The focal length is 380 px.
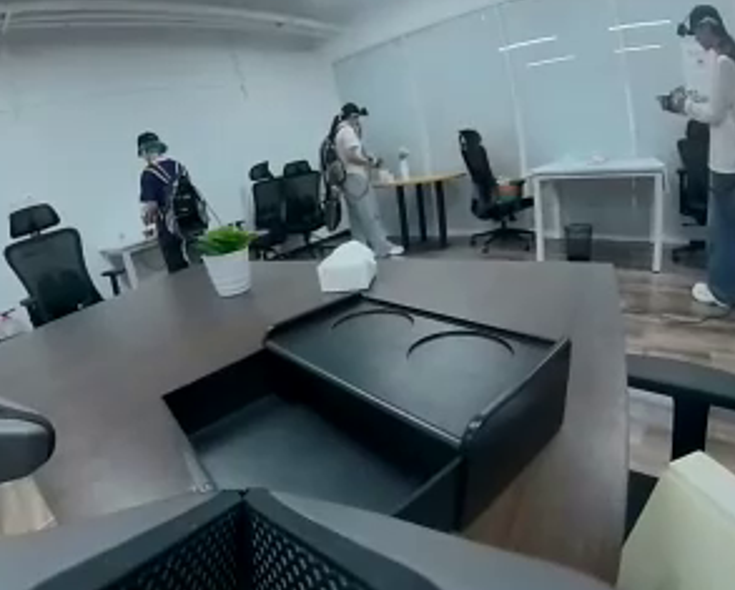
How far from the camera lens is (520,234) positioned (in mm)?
3863

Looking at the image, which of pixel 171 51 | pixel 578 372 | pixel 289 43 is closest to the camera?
pixel 578 372

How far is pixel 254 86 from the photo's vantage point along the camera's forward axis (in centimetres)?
398.0

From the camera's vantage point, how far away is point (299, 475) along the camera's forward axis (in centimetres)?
27.4

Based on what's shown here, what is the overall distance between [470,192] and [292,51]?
2.869 metres

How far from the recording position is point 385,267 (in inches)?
33.53

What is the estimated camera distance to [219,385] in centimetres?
34.4

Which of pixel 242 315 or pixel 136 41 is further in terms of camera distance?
pixel 136 41

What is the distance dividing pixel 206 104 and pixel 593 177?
366.6 centimetres

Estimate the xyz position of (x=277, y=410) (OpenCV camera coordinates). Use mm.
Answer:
(-86, 116, 360)

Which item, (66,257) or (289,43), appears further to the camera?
(289,43)

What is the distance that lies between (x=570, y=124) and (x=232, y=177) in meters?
3.411

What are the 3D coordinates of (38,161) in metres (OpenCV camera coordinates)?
(-2.610, -1.168, 2.242)

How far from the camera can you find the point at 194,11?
2.812 m

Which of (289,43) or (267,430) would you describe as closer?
(267,430)

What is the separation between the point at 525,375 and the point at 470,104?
4.303 m

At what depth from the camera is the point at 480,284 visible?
664 mm

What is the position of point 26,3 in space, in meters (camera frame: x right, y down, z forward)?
(-2.315, -2.277, 1.638)

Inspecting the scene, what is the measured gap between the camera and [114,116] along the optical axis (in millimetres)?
2742

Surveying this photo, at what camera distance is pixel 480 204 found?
3.784m

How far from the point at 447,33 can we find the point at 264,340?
4535mm

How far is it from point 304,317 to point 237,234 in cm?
47.1

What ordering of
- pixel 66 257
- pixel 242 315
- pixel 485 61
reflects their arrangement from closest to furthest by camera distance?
pixel 242 315 → pixel 66 257 → pixel 485 61
